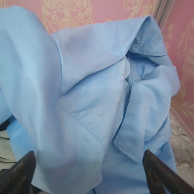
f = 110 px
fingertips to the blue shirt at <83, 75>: left by 0.2 inches, up by 1.8 inches, forward by 2.8 inches
